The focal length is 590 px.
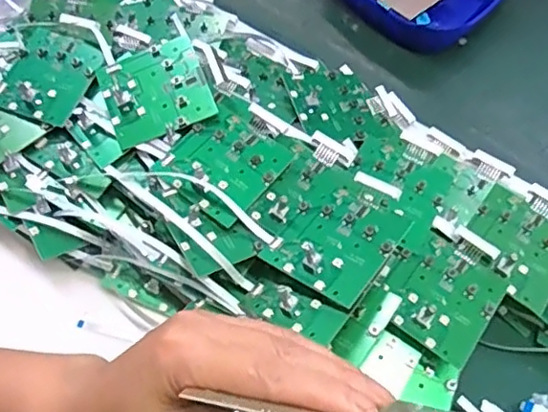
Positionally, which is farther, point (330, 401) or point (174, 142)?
point (174, 142)

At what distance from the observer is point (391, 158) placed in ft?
1.548

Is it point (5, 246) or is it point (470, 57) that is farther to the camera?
point (470, 57)

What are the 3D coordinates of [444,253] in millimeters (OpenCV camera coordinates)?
(125, 35, 435)

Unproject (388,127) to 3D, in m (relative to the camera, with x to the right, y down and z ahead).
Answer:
(0.101, -0.069, 0.524)

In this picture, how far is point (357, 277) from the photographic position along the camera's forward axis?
38.3 centimetres

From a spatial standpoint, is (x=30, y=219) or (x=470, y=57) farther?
(x=470, y=57)

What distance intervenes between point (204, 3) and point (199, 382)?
44.7 cm

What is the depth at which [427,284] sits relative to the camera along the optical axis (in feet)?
1.387

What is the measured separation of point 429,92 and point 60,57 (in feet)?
1.149

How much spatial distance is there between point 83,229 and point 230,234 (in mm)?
118

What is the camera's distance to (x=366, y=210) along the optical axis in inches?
16.34

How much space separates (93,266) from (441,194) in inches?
10.80

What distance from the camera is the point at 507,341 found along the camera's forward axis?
44.4 cm

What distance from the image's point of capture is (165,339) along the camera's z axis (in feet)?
0.796

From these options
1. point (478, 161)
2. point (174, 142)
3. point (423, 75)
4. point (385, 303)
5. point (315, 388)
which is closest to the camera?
point (315, 388)

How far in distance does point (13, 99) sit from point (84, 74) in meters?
0.059

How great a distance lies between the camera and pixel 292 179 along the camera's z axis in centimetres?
44.1

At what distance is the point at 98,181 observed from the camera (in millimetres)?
437

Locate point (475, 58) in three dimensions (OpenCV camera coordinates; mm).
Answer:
(208, -151, 613)

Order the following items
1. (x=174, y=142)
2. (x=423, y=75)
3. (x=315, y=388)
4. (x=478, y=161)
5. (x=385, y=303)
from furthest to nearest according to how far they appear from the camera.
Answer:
1. (x=423, y=75)
2. (x=478, y=161)
3. (x=174, y=142)
4. (x=385, y=303)
5. (x=315, y=388)

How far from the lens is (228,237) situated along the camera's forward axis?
0.413m

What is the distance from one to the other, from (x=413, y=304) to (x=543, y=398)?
0.113 m
